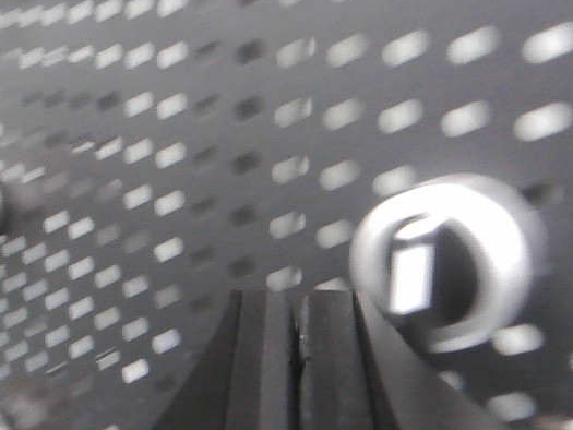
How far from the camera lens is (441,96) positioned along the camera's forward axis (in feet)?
0.443

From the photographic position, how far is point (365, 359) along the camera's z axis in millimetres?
93

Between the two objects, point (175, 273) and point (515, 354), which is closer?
point (515, 354)

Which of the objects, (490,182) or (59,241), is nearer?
(490,182)

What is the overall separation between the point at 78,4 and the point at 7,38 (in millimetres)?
47

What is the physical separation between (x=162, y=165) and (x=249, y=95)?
4.1cm

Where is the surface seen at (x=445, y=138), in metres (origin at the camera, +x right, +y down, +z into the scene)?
(0.041, -0.020, 0.138)

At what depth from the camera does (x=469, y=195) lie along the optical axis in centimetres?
12.8

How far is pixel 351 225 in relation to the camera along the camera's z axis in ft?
0.493

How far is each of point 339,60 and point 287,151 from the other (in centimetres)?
2.9

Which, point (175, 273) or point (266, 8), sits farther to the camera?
point (175, 273)

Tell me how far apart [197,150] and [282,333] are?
0.301 ft

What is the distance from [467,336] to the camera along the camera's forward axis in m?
0.144

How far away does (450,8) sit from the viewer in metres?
0.125

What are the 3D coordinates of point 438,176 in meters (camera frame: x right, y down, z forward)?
(0.040, -0.010, 0.144)

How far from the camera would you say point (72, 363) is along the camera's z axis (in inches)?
8.68

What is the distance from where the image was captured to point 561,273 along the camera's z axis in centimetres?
13.4

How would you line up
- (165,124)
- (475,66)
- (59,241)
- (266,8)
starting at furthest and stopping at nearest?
(59,241) → (165,124) → (266,8) → (475,66)

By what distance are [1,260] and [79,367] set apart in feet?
0.208

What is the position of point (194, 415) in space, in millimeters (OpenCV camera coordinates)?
(-13, 27, 77)

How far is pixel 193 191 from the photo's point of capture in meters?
0.176

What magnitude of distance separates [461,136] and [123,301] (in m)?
0.129

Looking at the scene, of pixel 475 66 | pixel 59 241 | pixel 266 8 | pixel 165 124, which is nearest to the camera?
pixel 475 66
